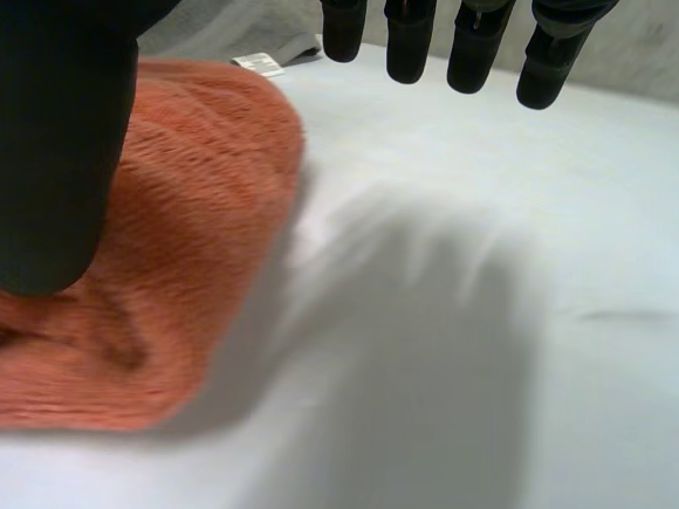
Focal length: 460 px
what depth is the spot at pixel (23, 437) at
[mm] roughly 128mm
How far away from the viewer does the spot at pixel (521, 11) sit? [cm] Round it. roughly 60cm
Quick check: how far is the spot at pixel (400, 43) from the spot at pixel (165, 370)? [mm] roughly 124mm
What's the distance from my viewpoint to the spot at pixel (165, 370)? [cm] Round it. roughly 12cm
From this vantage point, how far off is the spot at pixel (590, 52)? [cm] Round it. roughly 58cm
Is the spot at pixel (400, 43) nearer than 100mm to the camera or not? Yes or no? no
